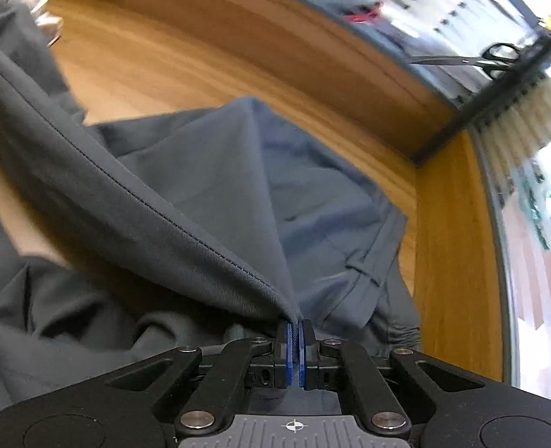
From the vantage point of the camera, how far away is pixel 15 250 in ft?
0.569

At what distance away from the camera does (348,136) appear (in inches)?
16.48

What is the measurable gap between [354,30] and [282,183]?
0.284m

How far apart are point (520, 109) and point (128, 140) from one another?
496 millimetres

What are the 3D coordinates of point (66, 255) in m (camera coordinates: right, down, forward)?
(-0.151, 0.021, 0.196)

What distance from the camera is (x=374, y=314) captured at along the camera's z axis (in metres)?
0.271

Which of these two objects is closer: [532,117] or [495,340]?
[495,340]

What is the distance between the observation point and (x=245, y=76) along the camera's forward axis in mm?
391

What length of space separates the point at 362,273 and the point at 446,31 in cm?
36.4

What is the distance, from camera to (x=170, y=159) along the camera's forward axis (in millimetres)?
257

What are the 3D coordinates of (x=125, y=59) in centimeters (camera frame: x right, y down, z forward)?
(-18.1, -19.8, 32.0)

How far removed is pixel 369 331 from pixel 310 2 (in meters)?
0.430

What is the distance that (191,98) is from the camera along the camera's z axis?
0.330 m

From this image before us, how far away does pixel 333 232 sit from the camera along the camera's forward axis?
0.287m

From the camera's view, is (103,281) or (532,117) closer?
(103,281)

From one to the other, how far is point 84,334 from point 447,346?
0.318m

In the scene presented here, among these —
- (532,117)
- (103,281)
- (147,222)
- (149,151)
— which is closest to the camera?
(147,222)

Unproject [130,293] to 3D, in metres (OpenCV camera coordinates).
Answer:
(-0.100, 0.046, 0.200)

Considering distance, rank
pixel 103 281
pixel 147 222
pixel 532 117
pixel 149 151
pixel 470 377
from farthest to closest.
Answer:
pixel 532 117 > pixel 149 151 > pixel 103 281 > pixel 147 222 > pixel 470 377

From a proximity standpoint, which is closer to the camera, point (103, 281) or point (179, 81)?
point (103, 281)

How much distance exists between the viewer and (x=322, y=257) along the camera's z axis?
0.268 meters

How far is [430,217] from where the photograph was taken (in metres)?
0.391

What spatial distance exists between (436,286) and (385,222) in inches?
4.00
